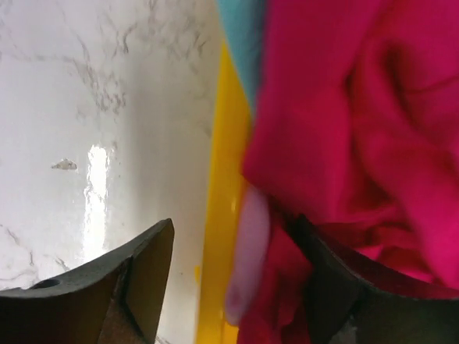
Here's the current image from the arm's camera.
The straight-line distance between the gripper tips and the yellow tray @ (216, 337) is 5.0 centimetres.
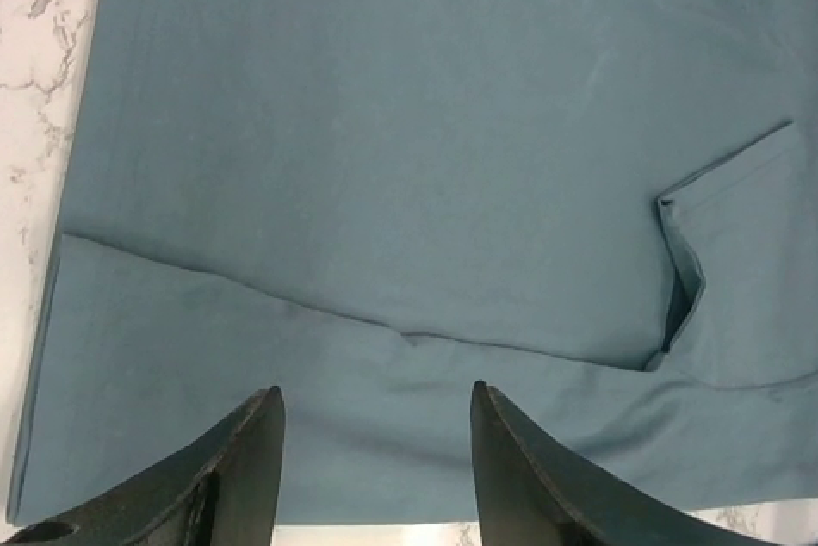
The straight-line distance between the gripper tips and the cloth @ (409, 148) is 23.9 centimetres.
